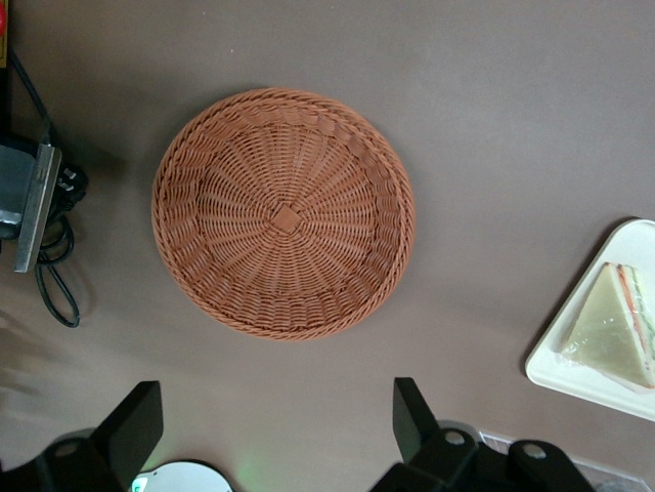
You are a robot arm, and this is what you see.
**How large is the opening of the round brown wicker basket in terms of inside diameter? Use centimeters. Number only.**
27.3

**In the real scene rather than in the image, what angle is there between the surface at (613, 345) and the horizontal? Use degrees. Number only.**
76

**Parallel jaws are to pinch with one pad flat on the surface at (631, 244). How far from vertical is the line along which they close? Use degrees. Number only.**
2

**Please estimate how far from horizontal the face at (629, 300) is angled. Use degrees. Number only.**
49

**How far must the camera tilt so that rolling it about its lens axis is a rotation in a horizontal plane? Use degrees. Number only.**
22

